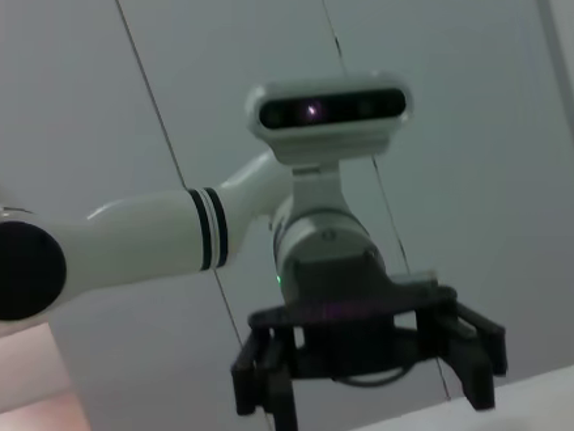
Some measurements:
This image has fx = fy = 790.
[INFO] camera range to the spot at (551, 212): 1.4 m.
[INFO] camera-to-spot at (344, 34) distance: 1.4 m.
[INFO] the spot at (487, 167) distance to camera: 1.4 m.
